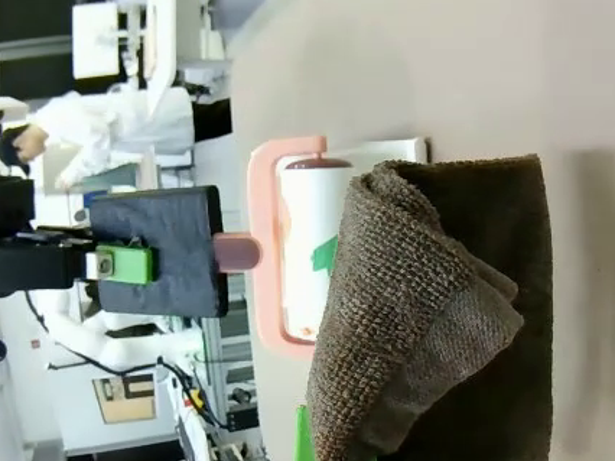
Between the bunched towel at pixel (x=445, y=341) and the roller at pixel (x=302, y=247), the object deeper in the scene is the roller.
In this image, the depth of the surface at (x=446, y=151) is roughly 0.303 meters.
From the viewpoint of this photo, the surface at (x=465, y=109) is 0.283 meters away.
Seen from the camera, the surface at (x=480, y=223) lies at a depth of 0.140 meters.
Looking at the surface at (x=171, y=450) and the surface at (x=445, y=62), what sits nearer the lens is the surface at (x=445, y=62).
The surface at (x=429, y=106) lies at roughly 0.315 meters from the camera.
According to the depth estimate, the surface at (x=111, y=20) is 4.121 meters from the camera.
